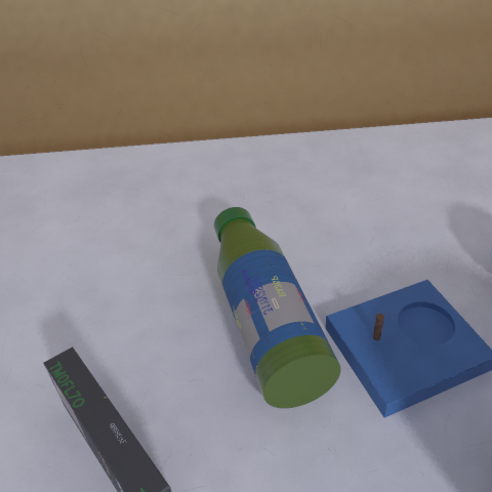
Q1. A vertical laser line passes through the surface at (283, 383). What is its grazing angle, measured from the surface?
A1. 0 deg.

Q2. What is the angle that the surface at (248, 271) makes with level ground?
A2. 22 deg.

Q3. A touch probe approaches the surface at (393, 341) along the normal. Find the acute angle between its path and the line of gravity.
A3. 0 deg.

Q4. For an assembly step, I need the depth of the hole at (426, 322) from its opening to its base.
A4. 0.5 cm.

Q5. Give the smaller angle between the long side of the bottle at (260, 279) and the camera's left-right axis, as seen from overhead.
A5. 74 deg.

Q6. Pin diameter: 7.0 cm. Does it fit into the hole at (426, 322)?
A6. No.

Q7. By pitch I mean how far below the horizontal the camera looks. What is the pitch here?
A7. 42 deg.

